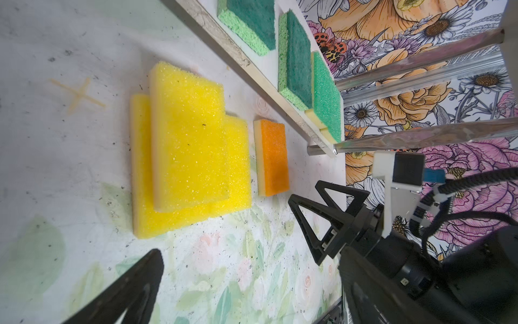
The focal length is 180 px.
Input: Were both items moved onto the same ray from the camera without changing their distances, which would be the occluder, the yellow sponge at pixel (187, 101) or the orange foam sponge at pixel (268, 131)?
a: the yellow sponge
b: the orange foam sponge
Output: a
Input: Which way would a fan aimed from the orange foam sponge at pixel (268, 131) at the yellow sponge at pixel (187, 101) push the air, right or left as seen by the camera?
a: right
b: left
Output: b
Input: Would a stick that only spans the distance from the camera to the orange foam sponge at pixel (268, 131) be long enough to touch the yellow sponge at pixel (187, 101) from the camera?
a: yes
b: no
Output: a
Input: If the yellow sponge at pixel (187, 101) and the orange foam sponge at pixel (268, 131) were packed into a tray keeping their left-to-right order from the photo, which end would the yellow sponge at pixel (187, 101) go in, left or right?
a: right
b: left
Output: b
